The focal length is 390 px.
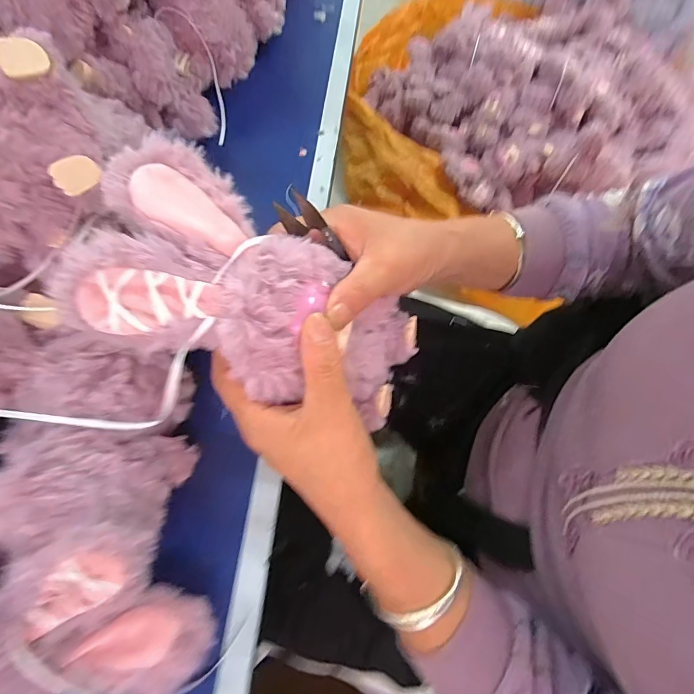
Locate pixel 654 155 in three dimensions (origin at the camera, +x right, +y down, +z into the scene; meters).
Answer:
(0.745, -0.464, 0.956)

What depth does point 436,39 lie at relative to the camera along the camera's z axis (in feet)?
3.13

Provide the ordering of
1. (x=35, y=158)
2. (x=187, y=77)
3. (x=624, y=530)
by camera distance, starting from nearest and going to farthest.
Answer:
(x=624, y=530) → (x=35, y=158) → (x=187, y=77)

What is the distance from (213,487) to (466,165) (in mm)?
898

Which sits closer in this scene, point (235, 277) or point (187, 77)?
point (235, 277)

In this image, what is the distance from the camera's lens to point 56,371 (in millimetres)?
237

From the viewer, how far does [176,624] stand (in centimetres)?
23.7

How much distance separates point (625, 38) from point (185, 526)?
148.1 cm

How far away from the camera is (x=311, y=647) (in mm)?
328

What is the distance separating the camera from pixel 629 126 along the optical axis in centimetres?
95.1

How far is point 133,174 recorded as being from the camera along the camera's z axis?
0.22 meters

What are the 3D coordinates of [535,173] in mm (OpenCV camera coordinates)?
(423, -389, 886)

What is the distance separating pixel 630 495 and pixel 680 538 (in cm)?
3.0

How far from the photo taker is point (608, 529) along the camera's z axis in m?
0.22

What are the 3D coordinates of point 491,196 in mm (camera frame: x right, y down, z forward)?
(331, -346, 906)

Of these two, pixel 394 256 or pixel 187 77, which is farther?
pixel 187 77

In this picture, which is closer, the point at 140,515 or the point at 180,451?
the point at 140,515

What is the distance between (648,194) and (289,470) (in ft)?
1.14

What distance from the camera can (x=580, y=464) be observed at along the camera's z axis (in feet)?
0.85

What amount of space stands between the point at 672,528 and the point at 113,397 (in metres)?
0.30

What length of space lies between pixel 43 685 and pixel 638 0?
1.62 metres

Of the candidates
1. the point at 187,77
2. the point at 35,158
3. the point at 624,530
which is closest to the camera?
the point at 624,530

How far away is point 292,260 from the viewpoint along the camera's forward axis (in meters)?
0.23
